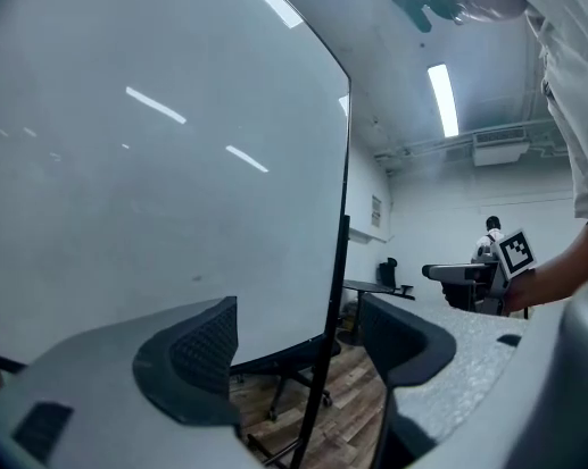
### Depth of the spot at pixel (275, 352) from the viewer? Reply in plain English.
The spot at pixel (275, 352) sits 298 mm from the camera.

### Depth of the spot at pixel (243, 72) from the viewer? Reply in plain English.
The spot at pixel (243, 72) sits 211 mm from the camera.

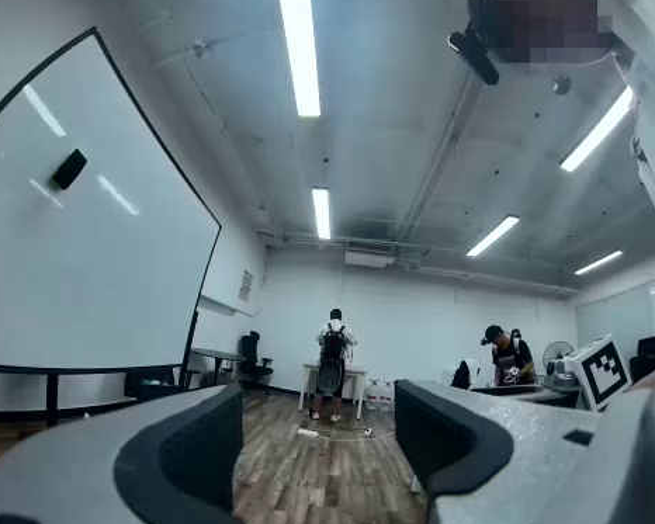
### Depth of the spot at pixel (234, 292) from the viewer? Reply in plain English.
The spot at pixel (234, 292) sits 3728 mm from the camera.

### Depth of the spot at pixel (347, 389) from the viewer? Reply in plain English.
The spot at pixel (347, 389) sits 3958 mm from the camera.

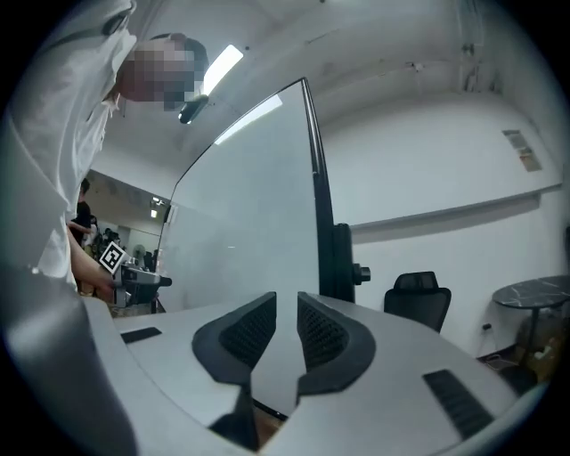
### Depth of the spot at pixel (232, 111) from the viewer? Reply in plain English.
The spot at pixel (232, 111) sits 1652 mm from the camera.

### Depth of the spot at pixel (366, 131) from the viewer? Reply in plain English.
The spot at pixel (366, 131) sits 1337 mm from the camera.

